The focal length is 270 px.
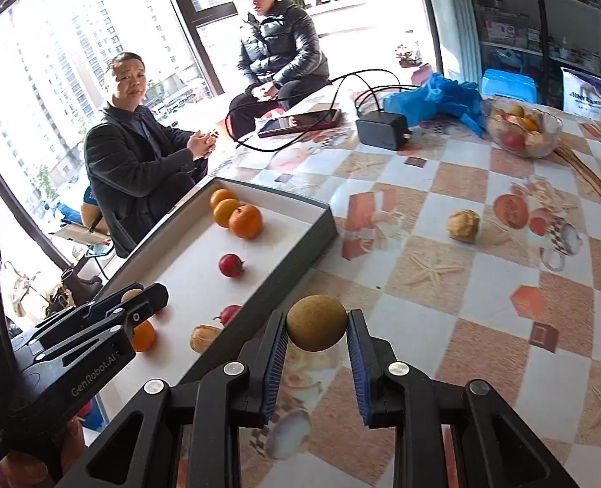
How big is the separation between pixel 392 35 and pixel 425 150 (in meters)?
1.16

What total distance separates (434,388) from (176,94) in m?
3.13

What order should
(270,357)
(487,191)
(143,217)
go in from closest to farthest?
(270,357), (487,191), (143,217)

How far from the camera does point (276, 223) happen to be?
0.30 meters

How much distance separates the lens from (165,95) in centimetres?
228.9

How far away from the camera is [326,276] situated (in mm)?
231

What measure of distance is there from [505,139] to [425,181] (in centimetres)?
13.6

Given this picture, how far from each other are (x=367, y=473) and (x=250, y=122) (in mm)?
1584

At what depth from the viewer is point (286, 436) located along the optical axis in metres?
0.15

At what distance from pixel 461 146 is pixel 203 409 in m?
0.38

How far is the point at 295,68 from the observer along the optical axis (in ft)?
3.75

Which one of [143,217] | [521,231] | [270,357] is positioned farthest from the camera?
[143,217]

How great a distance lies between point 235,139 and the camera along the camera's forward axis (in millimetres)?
1457

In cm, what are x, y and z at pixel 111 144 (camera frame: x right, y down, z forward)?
(-65.3, -34.2, 70.5)

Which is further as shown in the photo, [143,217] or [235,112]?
[235,112]

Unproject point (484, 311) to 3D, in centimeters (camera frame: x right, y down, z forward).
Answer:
(13.5, 5.0, 15.9)

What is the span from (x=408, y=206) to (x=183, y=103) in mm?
2866

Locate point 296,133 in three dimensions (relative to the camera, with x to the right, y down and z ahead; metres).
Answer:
(-0.009, -0.203, 0.465)

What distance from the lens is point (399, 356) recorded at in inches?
6.43

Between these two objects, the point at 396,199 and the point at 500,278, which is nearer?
the point at 500,278

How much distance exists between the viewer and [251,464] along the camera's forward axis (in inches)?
5.44

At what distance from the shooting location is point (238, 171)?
42.7 cm

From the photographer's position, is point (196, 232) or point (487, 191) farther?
point (196, 232)
